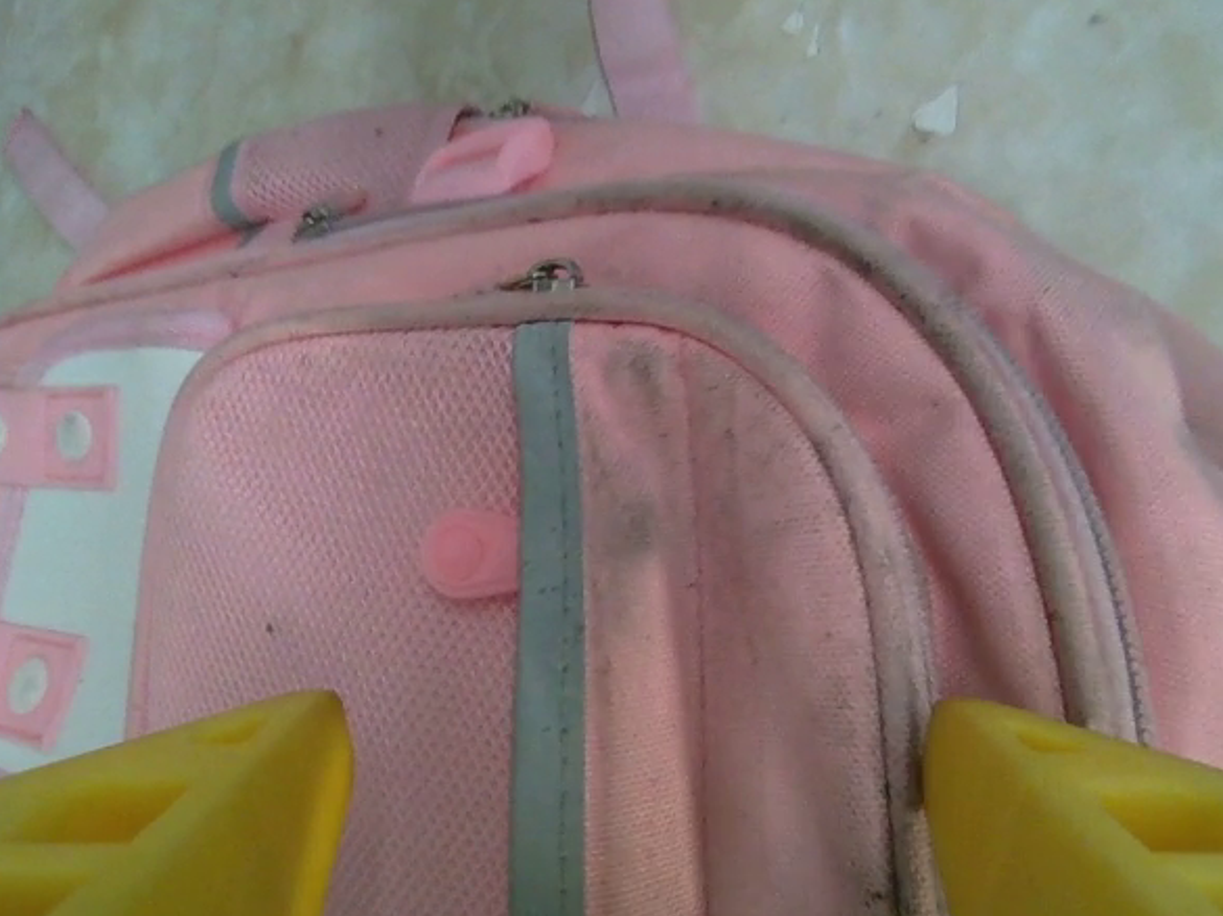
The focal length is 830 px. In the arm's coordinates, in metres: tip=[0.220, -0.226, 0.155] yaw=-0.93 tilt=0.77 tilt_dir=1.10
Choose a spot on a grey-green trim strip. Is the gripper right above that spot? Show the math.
Grey-green trim strip: pixel (546, 866)
Spot straight below the gripper: (698, 719)
Error right in the image ≈ -0.018 m
Error up in the image ≈ -0.019 m
Image right, in the arm's axes = (cos(yaw), sin(yaw)) = (cos(-0.93), sin(-0.93)) = (0.598, -0.802)
Image up, in the arm's axes = (-sin(yaw), cos(yaw)) = (0.802, 0.598)
Move = error right * image right + error up * image up = -0.018 * (0.598, -0.802) + (-0.019) * (0.802, 0.598) = (-0.026, 0.003) m
New position = tip + move = (0.220, -0.226) + (-0.026, 0.003) = (0.194, -0.223) m
Length of the move = sqrt((-0.026)^2 + 0.003^2) = 0.026 m
Lined up (within 0.02 m)? 0.026 >= 0.02, so no
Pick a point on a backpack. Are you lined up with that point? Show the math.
Backpack: pixel (638, 454)
Spot straight below the gripper: (698, 719)
Error right in the image ≈ -0.007 m
Error up in the image ≈ 0.037 m
Image right, in the arm's axes = (cos(yaw), sin(yaw)) = (cos(-0.93), sin(-0.93)) = (0.598, -0.802)
Image up, in the arm's axes = (-sin(yaw), cos(yaw)) = (0.802, 0.598)
Move = error right * image right + error up * image up = -0.007 * (0.598, -0.802) + 0.037 * (0.802, 0.598) = (0.025, 0.028) m
New position = tip + move = (0.220, -0.226) + (0.025, 0.028) = (0.245, -0.198) m
Length of the move = sqrt(0.025^2 + 0.028^2) = 0.038 m
Lined up (within 0.02 m)? 0.038 >= 0.02, so no
